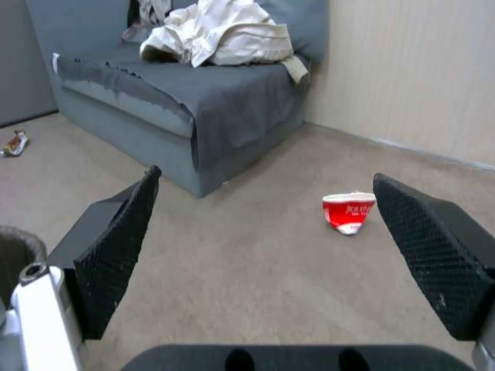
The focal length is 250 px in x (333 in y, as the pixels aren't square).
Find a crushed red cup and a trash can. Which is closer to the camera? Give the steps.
Crushed red cup: at (346, 210), depth ≈ 70.5 cm
Trash can: at (21, 249), depth ≈ 33.1 cm
Comparison: 33.1 < 70.5
Answer: trash can
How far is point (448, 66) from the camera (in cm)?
93.7
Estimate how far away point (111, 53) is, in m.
1.25
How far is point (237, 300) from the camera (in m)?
0.57
